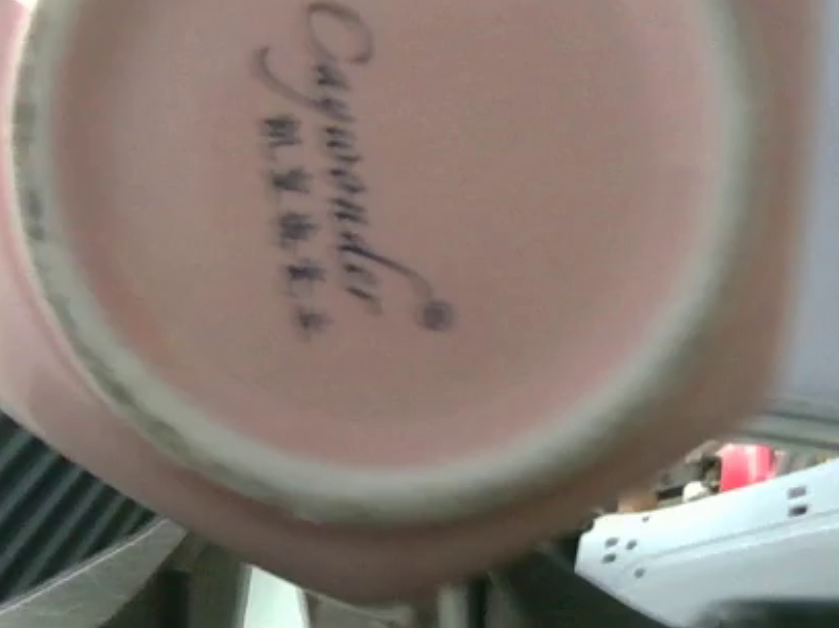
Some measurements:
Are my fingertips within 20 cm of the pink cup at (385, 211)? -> Yes
